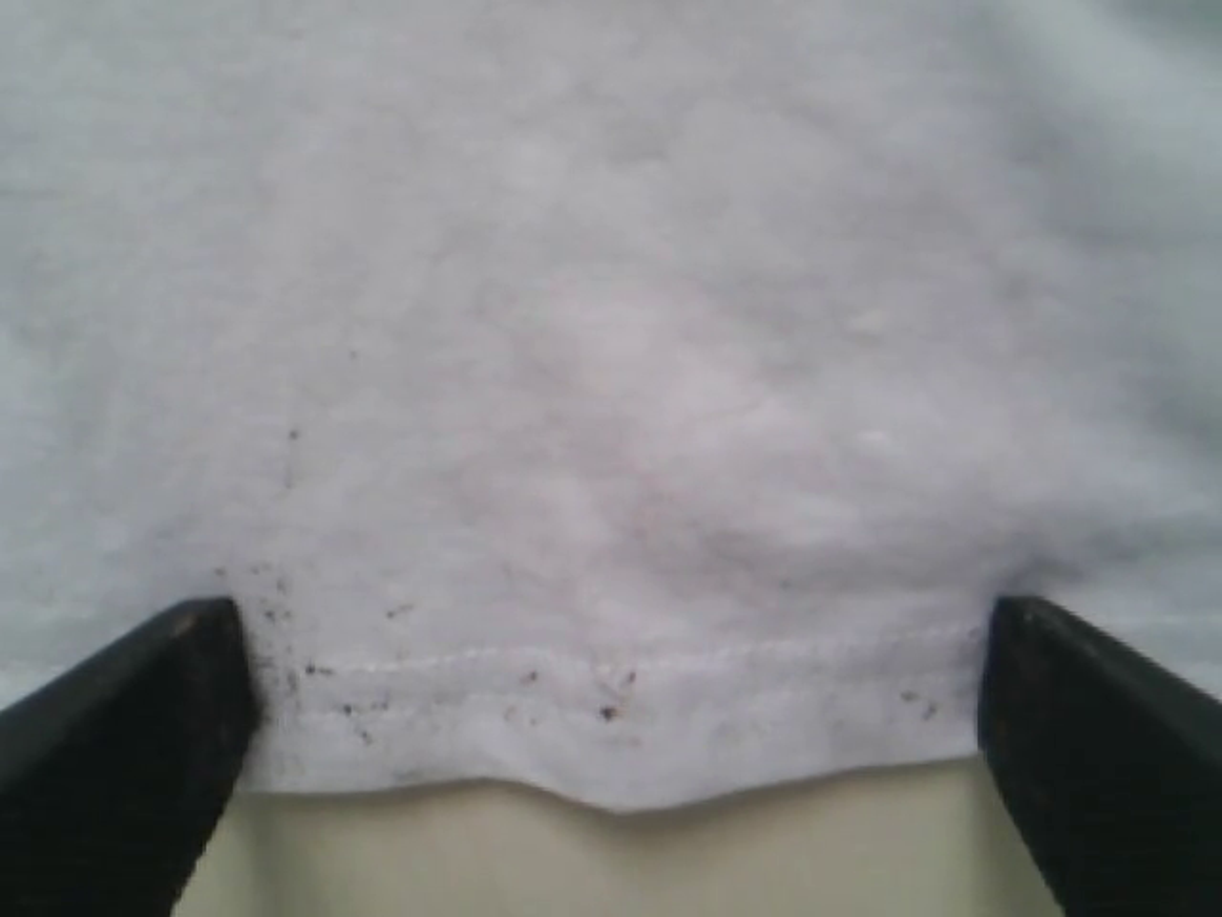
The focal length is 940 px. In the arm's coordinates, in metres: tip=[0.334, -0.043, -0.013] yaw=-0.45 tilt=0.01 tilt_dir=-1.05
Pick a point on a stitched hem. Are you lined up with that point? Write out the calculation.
Stitched hem: pixel (613, 679)
Spot straight below the gripper: (620, 653)
Error right in the picture ≈ -0.001 m
Error up in the picture ≈ -0.004 m
Picture right, in the arm's axes = (cos(yaw), sin(yaw)) = (cos(-0.45), sin(-0.45)) = (0.900, -0.435)
Picture up, in the arm's axes = (-sin(yaw), cos(yaw)) = (0.435, 0.900)
Move = error right × picture right + error up × picture up = -0.001 × (0.900, -0.435) + (-0.004) × (0.435, 0.900) = (-0.003, -0.003) m
Target = tip + move = (0.334, -0.043) + (-0.003, -0.003) = (0.331, -0.046) m
Distance to move = √((-0.003)² + (-0.003)²) = 0.004 m
Lined up (within 0.02 m)? 0.004 < 0.02, so yes
